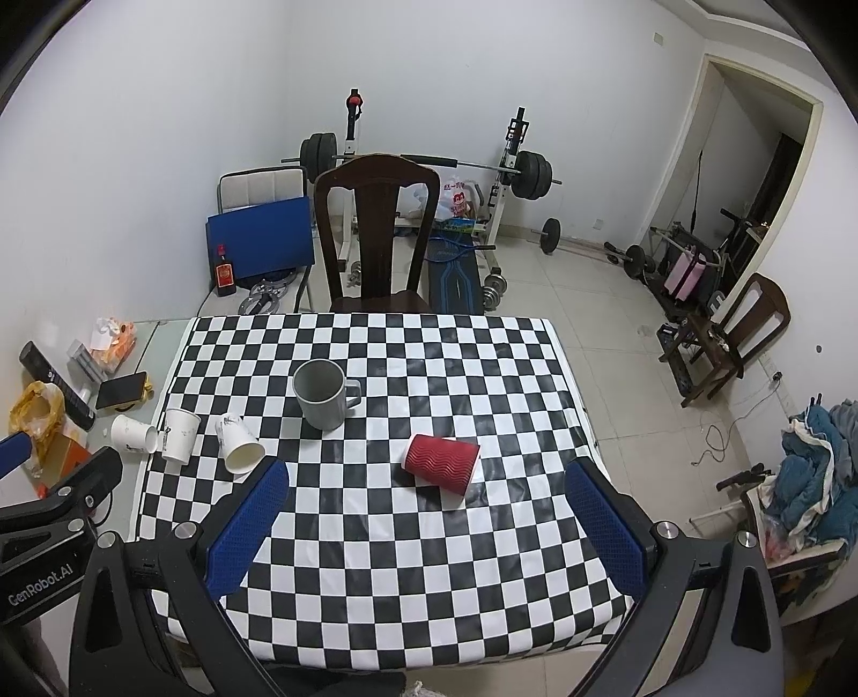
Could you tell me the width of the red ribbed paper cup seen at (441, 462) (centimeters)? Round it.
10 centimeters.
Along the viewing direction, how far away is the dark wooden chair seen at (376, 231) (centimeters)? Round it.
109 centimeters.
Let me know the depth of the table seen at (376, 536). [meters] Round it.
0.46 meters.
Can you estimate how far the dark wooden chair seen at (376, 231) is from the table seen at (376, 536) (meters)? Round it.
0.97 meters.
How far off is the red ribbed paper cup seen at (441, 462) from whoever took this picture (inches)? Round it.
19 inches.
